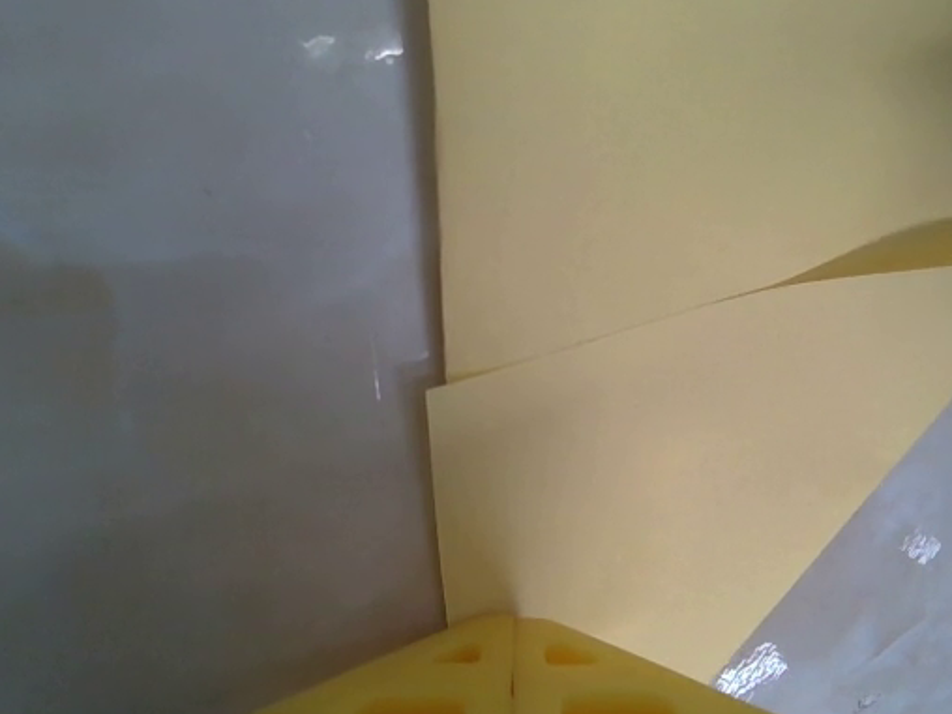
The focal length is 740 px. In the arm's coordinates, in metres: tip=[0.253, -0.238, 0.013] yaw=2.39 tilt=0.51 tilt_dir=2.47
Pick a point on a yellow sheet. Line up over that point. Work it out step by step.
Yellow sheet: pixel (684, 115)
Where the gripper would land: (510, 647)
Error right in the picture: about 0.020 m
Error up in the picture: about 0.064 m
Picture right, in the arm's axes = (cos(yaw), sin(yaw)) = (cos(2.39), sin(2.39)) = (-0.731, 0.683)
Picture up, in the arm's axes = (-sin(yaw), cos(yaw)) = (-0.683, -0.731)
Move = error right * picture right + error up * picture up = 0.020 * (-0.731, 0.683) + 0.064 * (-0.683, -0.731) = (-0.058, -0.033) m
Goal = tip + move = (0.253, -0.238) + (-0.058, -0.033) = (0.195, -0.271) m
Length of the move = sqrt((-0.058)^2 + (-0.033)^2) = 0.067 m
Lined up already (within 0.02 m)? 0.067 >= 0.02, so no
